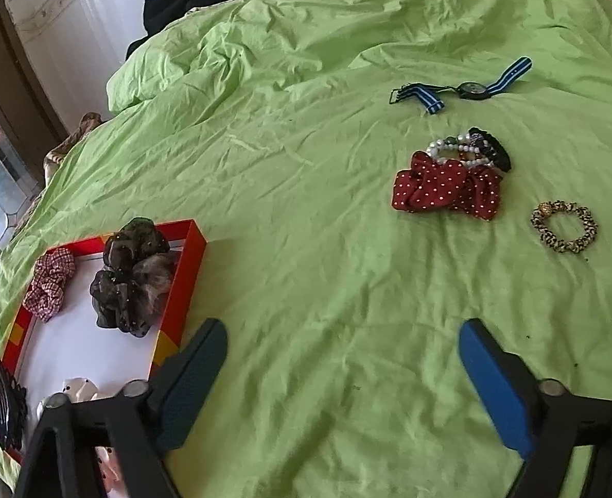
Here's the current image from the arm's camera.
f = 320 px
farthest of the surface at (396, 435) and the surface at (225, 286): surface at (225, 286)
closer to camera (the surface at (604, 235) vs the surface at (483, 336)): surface at (483, 336)
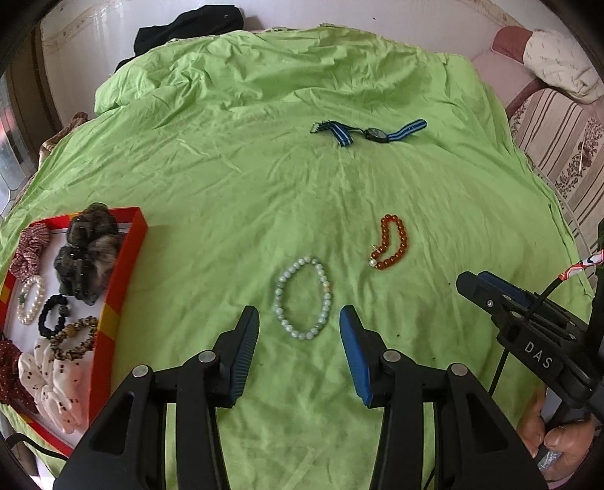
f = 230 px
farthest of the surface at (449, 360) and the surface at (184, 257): surface at (184, 257)
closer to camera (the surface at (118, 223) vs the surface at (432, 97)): surface at (118, 223)
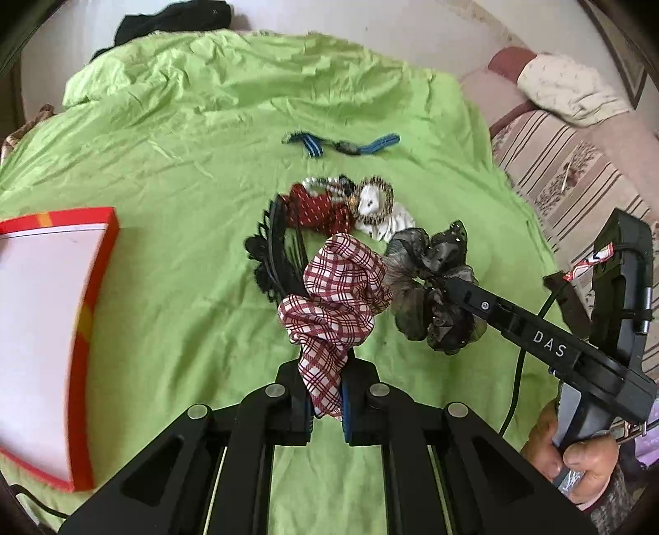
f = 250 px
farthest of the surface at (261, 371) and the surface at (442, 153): surface at (442, 153)
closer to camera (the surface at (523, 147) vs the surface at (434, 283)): surface at (434, 283)
